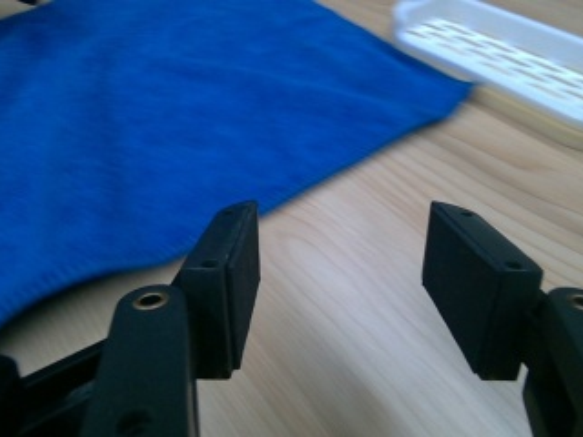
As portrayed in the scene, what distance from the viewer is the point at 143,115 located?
23.2 cm

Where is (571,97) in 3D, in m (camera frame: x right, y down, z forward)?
(0.155, -0.067, 0.210)

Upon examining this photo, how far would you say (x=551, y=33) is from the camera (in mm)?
236

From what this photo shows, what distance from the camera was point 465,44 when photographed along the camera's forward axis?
0.253 meters

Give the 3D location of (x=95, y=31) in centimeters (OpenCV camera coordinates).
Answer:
(-14.7, -14.1, 30.4)

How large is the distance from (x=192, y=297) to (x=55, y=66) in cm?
26.7

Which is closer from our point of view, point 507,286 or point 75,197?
point 507,286

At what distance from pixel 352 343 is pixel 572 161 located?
154 millimetres

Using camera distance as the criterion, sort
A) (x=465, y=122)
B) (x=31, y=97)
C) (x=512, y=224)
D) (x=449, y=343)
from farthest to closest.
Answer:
(x=31, y=97)
(x=465, y=122)
(x=512, y=224)
(x=449, y=343)

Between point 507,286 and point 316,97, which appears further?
point 316,97

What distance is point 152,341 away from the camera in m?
0.061

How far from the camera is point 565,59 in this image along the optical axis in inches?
9.17

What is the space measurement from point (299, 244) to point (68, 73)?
0.206 m

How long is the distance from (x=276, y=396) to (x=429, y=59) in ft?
0.706

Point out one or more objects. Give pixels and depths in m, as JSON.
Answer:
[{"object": "cloth", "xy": [135, 110], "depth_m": 0.236}, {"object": "rack", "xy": [536, 70], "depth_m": 0.230}]

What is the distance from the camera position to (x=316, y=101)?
0.230m

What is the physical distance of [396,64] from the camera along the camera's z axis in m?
0.252

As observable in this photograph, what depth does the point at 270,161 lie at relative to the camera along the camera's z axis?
200 mm
